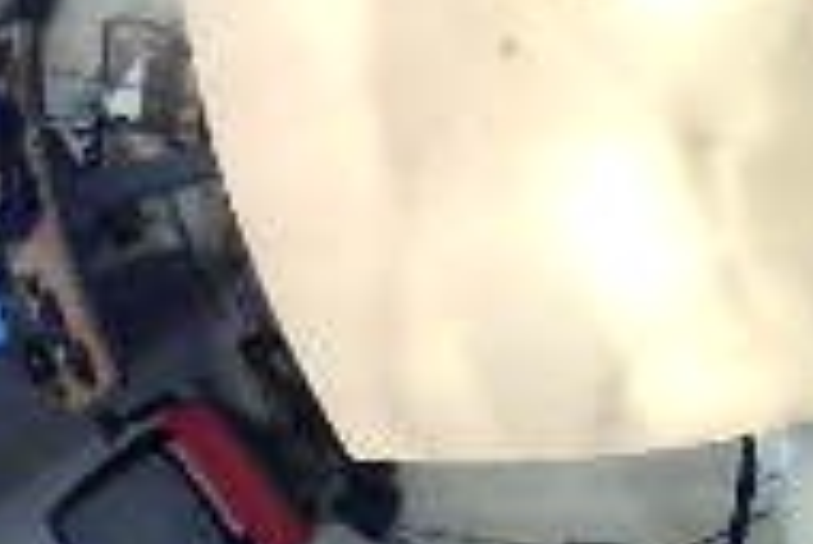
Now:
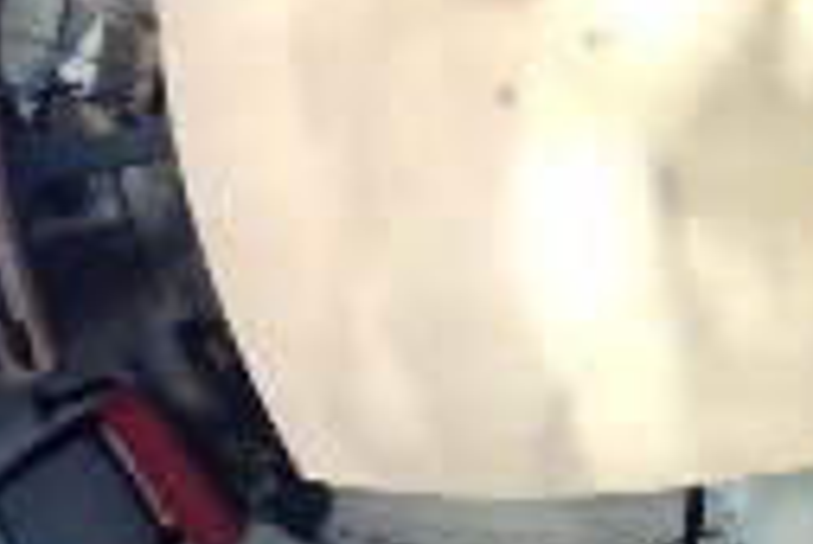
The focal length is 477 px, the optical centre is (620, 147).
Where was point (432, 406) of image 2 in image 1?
[469, 371]
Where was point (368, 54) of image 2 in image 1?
[382, 29]
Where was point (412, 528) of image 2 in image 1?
[483, 521]
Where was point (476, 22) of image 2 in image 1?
out of view
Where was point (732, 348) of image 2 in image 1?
[761, 288]
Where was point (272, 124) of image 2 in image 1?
[300, 109]
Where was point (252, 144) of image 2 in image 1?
[284, 130]
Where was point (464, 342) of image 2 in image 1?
[494, 301]
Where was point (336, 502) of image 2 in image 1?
[406, 501]
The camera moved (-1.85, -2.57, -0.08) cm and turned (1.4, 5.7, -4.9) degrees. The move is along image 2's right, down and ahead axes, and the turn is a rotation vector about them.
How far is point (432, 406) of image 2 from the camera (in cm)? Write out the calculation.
In image 1: (469, 371)
Lens distortion: too large to triangulate
Depth by eye ≈ 29.3 cm
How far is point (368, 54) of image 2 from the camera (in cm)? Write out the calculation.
In image 1: (382, 29)
Lens distortion: too large to triangulate
Depth by eye ≈ 26.6 cm
